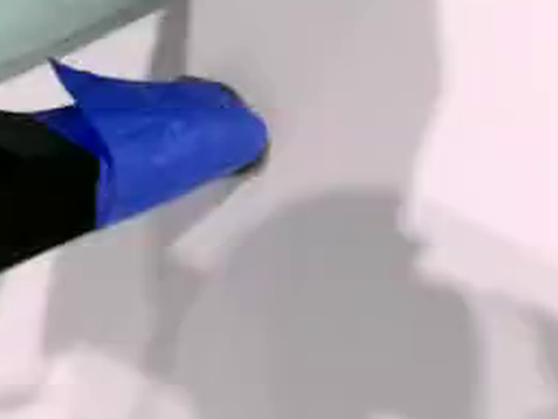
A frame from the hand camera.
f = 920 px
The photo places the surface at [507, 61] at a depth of 3.3 in.
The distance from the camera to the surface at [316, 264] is 3.9 in.
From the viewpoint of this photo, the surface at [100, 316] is 4.9 in away.
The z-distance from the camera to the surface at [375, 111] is 3.6 in.
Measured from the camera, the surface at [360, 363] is 3.9 in away.
